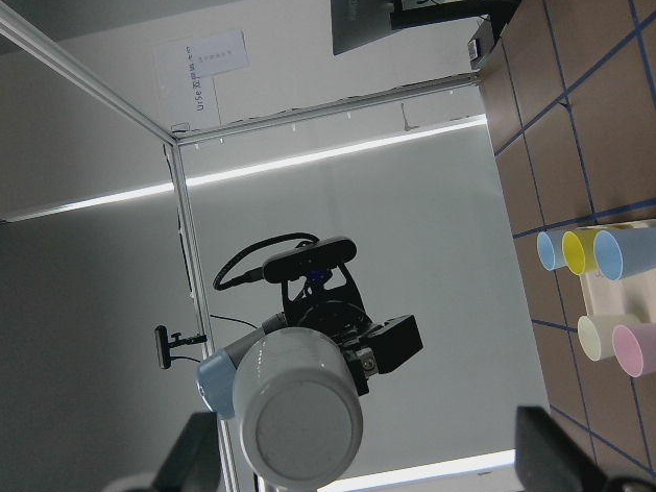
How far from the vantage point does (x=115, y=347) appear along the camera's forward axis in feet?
8.347

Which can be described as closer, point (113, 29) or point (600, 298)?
point (600, 298)

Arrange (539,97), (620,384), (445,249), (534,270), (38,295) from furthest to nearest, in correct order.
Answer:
(38,295)
(445,249)
(534,270)
(539,97)
(620,384)

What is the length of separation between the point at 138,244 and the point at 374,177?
129.1cm

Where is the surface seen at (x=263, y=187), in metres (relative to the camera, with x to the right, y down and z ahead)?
(-0.333, -0.304, 2.501)

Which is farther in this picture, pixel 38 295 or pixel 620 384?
pixel 38 295

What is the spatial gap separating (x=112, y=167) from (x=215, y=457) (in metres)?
2.759

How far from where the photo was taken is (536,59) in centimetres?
99.9

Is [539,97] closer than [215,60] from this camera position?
Yes

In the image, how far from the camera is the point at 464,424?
236.4 cm

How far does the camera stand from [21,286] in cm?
260.4

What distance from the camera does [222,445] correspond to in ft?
4.595

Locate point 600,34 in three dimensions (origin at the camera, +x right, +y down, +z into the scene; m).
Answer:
(0.432, -0.335, 0.765)

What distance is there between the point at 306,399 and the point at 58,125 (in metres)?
2.836

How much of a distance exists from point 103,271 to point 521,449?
2734mm

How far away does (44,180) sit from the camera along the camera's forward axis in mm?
2634

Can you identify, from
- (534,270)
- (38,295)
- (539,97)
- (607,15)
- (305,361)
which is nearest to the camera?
(305,361)

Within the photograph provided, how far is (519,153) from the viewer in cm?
119.5

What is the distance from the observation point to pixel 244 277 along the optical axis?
0.480m

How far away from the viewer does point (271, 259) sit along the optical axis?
470 millimetres

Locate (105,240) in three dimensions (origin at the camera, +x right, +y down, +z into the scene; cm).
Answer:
(-118.2, -3.1, 258.3)

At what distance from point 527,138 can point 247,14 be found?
2.053 metres

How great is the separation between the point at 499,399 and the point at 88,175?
2423 millimetres
